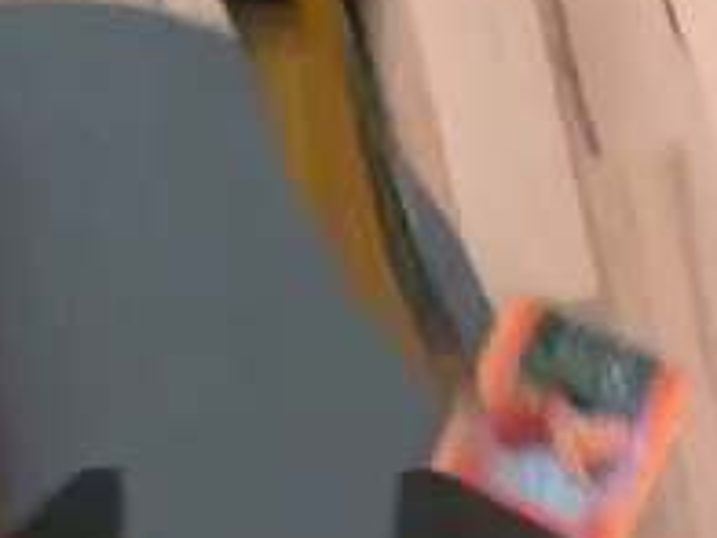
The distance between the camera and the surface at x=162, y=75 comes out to 446 mm.
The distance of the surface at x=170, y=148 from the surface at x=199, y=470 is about 121 mm.
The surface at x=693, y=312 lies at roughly 422 mm from the camera.
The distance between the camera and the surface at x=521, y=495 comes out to 391 mm.
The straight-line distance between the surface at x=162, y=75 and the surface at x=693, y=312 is 207 mm.
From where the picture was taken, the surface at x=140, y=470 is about 395 mm away.
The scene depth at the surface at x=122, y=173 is 432 mm.
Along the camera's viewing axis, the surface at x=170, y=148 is 436 mm out.
